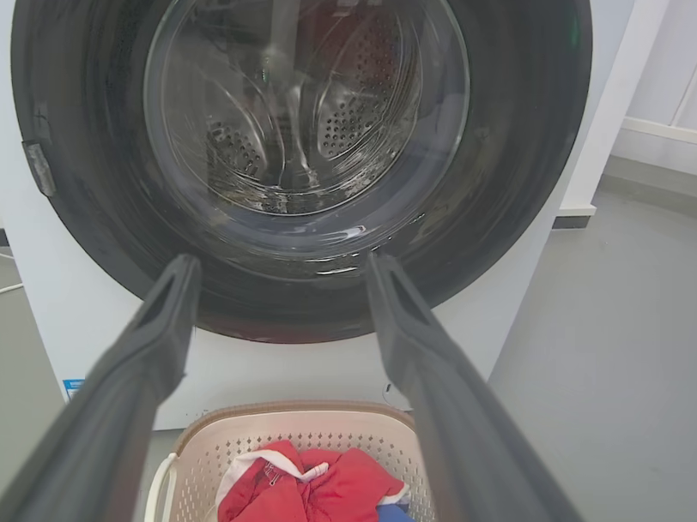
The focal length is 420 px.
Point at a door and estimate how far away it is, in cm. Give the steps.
Location: (100, 155)
Endpoints: (21, 142), (575, 142)
Size in pixels = 575 − 21 = 554 px
Actual size ≈ 48.7 cm
Depth = focal length × actual size / size in pixels = 420 × 48.7 / 554 = 36.9 cm
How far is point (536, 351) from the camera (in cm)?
81.8
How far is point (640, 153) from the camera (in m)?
1.59
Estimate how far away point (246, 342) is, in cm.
52.7
